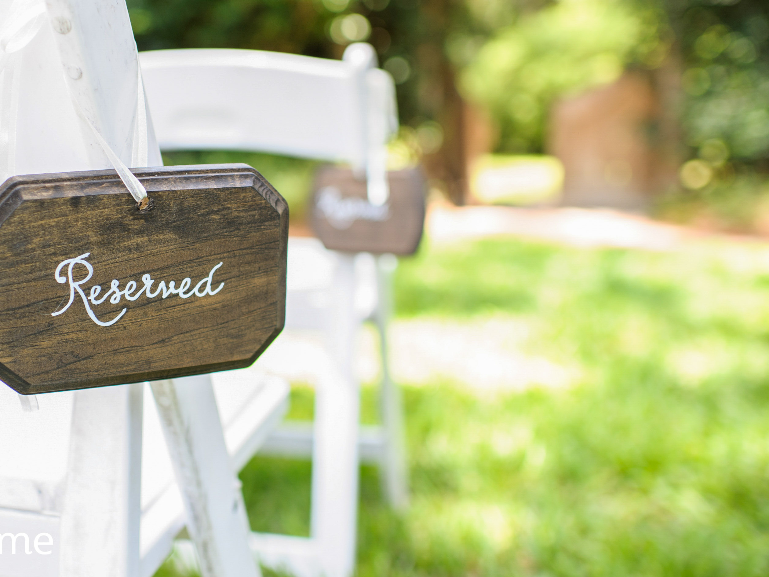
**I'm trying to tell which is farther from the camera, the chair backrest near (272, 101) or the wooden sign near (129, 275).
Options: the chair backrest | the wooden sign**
the chair backrest

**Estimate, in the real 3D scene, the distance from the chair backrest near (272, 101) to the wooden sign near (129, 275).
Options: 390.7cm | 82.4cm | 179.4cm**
82.4cm

